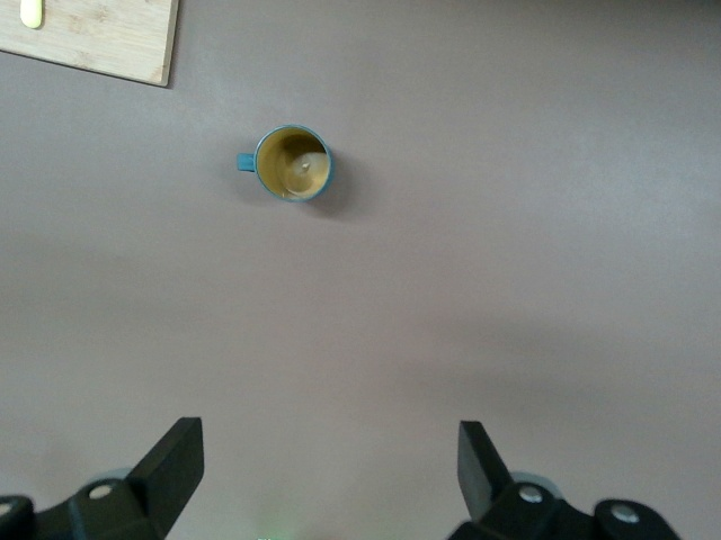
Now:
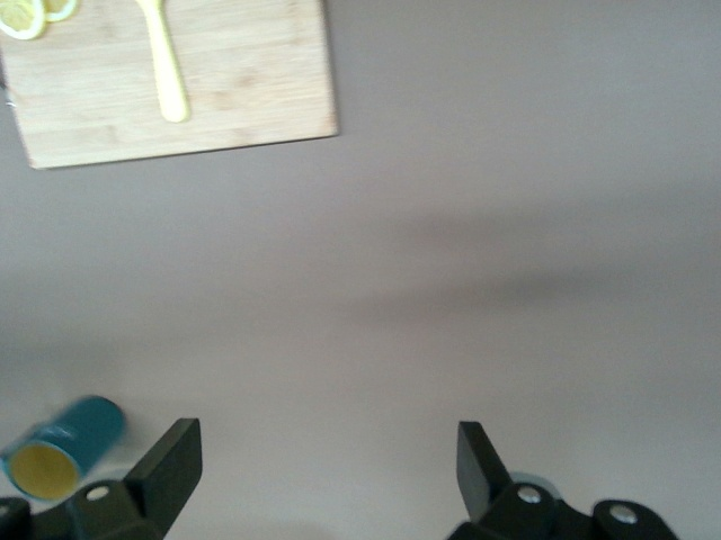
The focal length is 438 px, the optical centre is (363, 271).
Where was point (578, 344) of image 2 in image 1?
[323, 328]
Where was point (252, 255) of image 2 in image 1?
[69, 164]
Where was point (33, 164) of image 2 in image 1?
out of view
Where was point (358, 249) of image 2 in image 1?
[160, 187]
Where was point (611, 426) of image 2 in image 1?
[337, 411]
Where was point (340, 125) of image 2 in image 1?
[170, 79]
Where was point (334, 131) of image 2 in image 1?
[161, 81]
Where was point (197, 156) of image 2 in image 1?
[44, 64]
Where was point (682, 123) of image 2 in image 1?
[437, 167]
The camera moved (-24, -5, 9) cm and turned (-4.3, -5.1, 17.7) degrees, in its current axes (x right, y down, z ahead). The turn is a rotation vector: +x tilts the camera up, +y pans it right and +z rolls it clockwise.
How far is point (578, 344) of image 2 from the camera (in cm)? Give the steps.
Same point in image 1: (323, 328)
Lens distortion: small
Corrected for the turn = (323, 328) rotated by (4.3, 5.1, -17.7) degrees = (376, 299)
Shift in x = 376 − 578 = -202 px
Pixels from centre = 376 − 363 = 13 px
Depth = (focal length × move right − pixels from centre × move ahead) ÷ shift = (438 × (-24) − 13 × 9) ÷ (-202) = (-10512 − 117) ÷ (-202) = -10629 ÷ (-202) = 52.6 cm
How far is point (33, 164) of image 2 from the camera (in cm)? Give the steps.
Same point in image 1: out of view, so can't triangulate
Depth ≈ 48.4 cm
